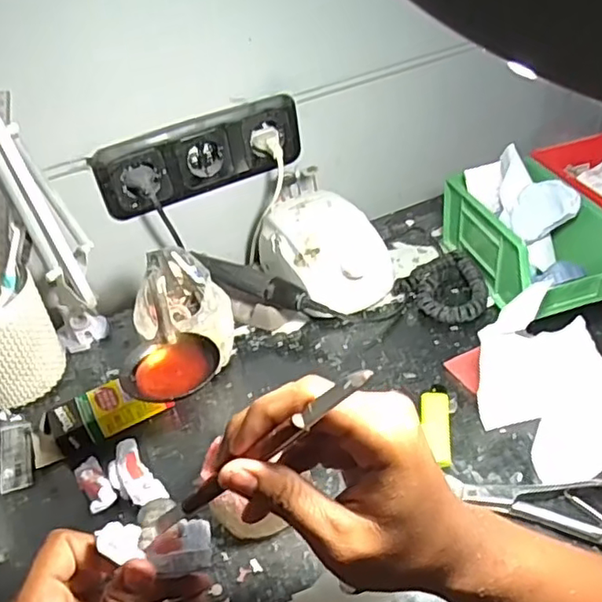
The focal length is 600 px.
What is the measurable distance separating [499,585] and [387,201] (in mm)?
561

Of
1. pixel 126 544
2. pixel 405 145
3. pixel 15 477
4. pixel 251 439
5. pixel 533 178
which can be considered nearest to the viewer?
pixel 251 439

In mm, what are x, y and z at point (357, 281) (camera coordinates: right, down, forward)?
(55, -19, 590)

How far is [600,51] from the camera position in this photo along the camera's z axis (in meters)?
0.211

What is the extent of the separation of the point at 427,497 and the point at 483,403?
0.706ft

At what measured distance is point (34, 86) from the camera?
1.754ft

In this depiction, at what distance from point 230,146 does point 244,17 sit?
0.409ft

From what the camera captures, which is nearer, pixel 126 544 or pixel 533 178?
pixel 126 544

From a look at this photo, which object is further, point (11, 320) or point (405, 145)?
point (405, 145)

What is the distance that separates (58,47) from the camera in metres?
0.531

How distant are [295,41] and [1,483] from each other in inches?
19.24

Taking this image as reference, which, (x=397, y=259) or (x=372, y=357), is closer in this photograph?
(x=372, y=357)

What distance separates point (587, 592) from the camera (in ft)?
0.989

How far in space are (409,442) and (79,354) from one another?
43.1cm

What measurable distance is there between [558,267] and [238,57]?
1.210 ft

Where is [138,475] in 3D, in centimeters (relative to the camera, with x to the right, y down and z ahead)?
(-12.5, 13.4, 46.3)

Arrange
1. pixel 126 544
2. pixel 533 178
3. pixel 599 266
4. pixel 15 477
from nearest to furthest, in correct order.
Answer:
1. pixel 126 544
2. pixel 15 477
3. pixel 599 266
4. pixel 533 178

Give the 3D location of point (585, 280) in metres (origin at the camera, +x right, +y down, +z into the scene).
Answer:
(0.260, -0.018, 0.547)

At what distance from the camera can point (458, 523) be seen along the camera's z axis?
295 mm

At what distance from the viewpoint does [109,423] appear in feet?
1.687

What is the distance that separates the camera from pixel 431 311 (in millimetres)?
581

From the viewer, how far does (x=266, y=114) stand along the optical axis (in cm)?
62.7

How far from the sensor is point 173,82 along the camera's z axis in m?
0.588
